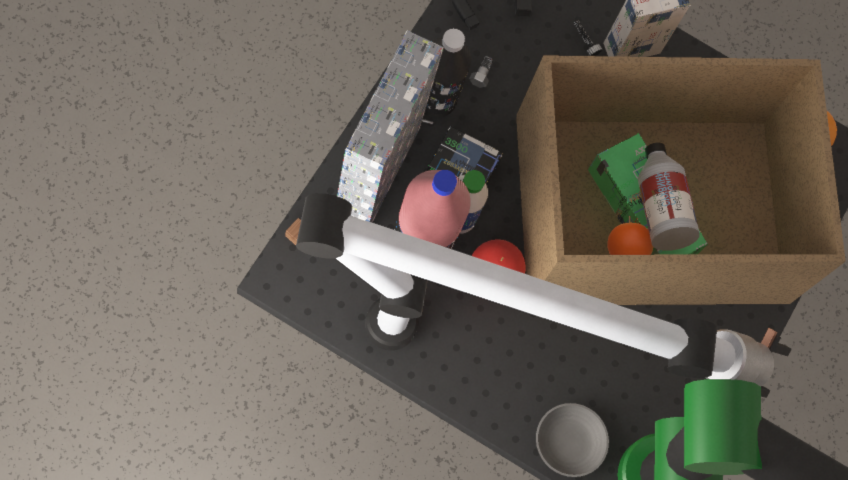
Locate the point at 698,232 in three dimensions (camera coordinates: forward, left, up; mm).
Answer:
(2116, -388, 11)

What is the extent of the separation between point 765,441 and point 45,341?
1.545 meters

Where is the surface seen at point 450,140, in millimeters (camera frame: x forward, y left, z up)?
(2236, -40, 148)

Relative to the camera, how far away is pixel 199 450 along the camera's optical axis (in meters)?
2.794

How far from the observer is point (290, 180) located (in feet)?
9.760

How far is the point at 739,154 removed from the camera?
2310 millimetres

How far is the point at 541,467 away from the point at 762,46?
4.595 ft

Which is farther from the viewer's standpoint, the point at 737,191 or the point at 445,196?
the point at 737,191

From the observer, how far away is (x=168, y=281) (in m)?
2.885

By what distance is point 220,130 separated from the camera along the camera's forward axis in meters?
2.990

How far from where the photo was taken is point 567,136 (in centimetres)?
228.7

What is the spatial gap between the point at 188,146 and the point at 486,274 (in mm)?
1298

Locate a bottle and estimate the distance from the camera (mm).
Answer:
(449, 74), 2130 mm

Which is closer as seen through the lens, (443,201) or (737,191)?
(443,201)

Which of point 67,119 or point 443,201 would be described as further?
point 67,119

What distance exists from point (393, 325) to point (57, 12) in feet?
4.299

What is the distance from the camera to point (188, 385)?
2.828m

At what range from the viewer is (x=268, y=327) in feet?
9.447
